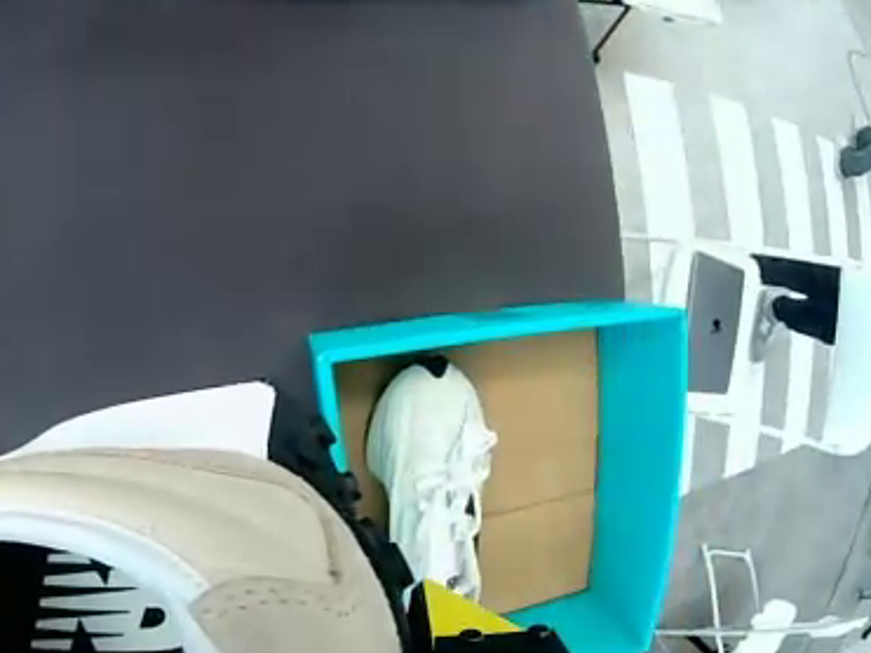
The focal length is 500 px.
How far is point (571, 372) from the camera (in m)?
0.490
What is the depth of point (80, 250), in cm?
37.9
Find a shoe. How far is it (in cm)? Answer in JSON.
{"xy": [430, 445], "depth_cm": 40.2}
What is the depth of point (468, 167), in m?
0.428
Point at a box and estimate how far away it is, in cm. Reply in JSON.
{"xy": [581, 381], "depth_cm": 49.4}
